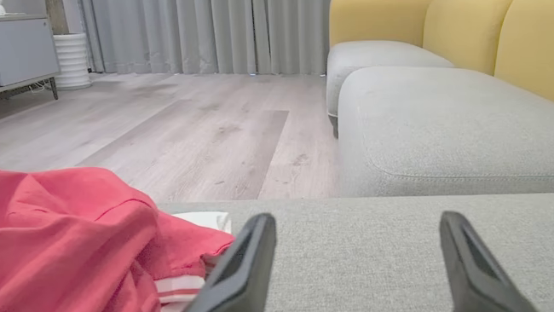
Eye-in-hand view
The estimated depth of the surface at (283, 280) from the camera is 0.309 m.
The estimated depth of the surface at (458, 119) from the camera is 0.770 m.
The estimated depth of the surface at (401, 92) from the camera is 1.048 m.
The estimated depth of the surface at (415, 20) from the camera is 2.680 m.
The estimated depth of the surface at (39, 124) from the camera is 2.332 m.
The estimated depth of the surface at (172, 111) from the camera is 2.524 m.
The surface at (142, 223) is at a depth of 0.274 m.
